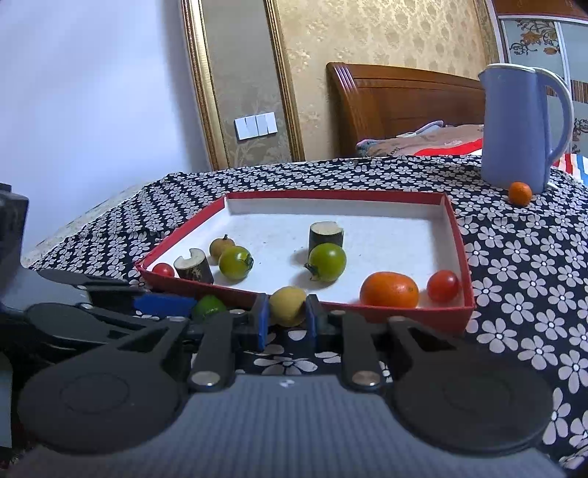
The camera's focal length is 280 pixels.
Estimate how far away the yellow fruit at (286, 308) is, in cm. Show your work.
Physical span ≈ 2.2 cm
Endpoints: (285, 327), (288, 286)
Apparent span = √((288 - 285)² + (327 - 286)²) = 41 px
Depth = focal length × physical span / apparent span = 280 × 2.2 / 41 = 15.0 cm
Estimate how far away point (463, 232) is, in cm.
27.4
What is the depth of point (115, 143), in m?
0.934
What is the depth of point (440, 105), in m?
1.451
